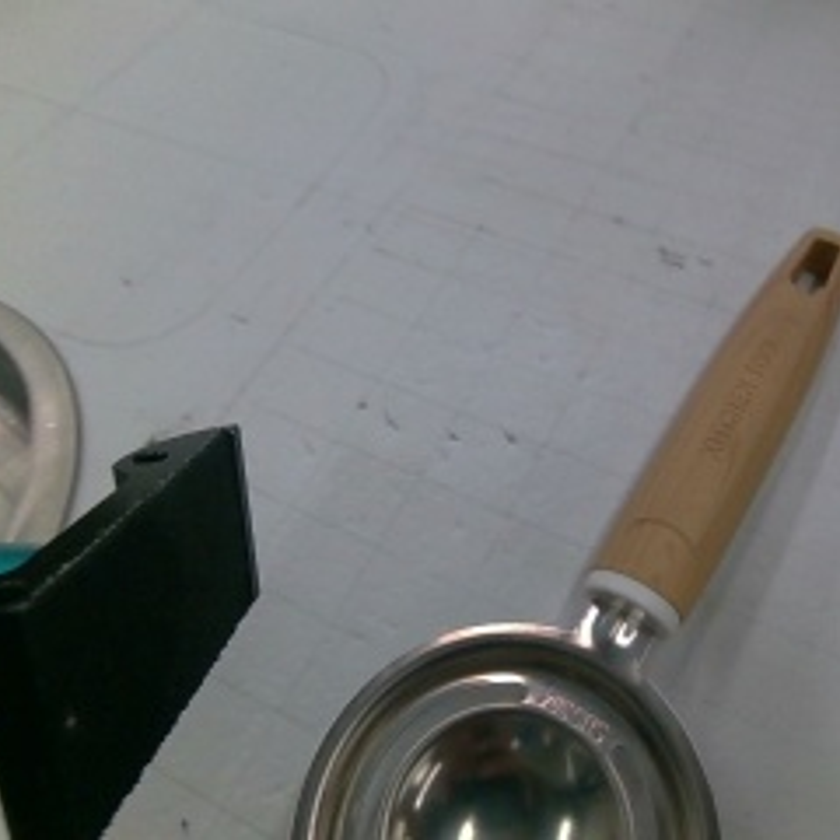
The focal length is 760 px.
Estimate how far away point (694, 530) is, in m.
0.153
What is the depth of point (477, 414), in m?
0.192
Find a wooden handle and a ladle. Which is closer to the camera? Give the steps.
Wooden handle: pixel (736, 421), depth ≈ 16.8 cm
Ladle: pixel (607, 701), depth ≈ 14.4 cm
Compare the depths: 14.4 < 16.8
Answer: ladle
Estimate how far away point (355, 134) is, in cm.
25.0
